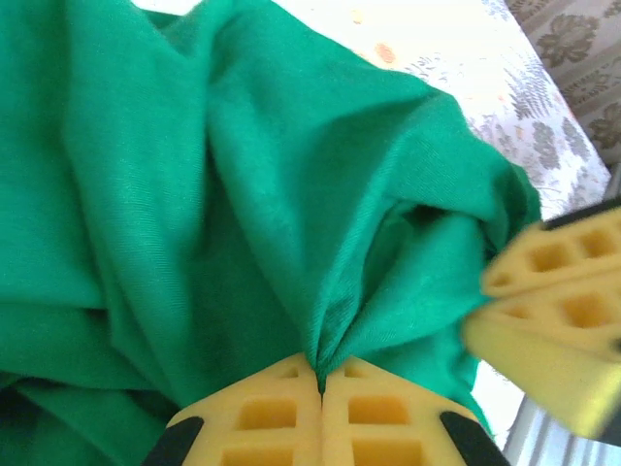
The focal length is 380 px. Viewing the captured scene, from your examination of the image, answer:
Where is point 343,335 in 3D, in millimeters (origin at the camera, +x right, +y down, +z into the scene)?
(6, 23, 84)

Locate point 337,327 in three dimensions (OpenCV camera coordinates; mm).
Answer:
(5, 21, 84)

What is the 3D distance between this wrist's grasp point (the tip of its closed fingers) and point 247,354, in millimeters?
21

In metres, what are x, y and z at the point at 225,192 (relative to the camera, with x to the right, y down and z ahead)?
(-0.026, -0.012, 0.112)

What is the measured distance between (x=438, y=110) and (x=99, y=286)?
0.12 metres

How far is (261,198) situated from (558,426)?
0.30m

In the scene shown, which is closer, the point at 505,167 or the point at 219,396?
the point at 219,396

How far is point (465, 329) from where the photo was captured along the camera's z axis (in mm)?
110

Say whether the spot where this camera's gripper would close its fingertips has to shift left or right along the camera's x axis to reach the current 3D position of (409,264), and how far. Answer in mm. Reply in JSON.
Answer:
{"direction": "right", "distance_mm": 24}

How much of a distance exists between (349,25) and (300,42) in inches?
6.65

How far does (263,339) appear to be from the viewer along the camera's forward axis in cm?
10.0

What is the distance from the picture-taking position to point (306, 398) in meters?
0.07

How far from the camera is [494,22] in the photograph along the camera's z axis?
17.40 inches

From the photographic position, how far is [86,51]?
10.4 cm

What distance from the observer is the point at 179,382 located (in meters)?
0.10

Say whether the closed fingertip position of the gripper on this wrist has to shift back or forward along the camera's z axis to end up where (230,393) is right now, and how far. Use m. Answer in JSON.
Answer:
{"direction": "back", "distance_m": 0.022}

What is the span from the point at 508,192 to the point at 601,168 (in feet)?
1.55

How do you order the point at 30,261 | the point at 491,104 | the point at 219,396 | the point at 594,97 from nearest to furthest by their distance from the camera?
the point at 219,396 < the point at 30,261 < the point at 491,104 < the point at 594,97

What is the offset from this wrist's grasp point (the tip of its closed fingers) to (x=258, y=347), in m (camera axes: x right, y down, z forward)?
(-0.016, -0.004, 0.006)

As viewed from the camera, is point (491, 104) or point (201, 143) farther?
point (491, 104)

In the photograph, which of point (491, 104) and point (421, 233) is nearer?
point (421, 233)

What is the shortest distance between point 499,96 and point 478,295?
0.35 metres

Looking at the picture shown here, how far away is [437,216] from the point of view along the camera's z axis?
0.382 ft

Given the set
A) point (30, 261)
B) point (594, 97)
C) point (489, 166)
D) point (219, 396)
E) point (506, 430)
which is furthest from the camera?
point (594, 97)

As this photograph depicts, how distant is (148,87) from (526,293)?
4.75 inches

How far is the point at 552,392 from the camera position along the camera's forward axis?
0.310 ft

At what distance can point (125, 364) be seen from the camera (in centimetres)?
10.4
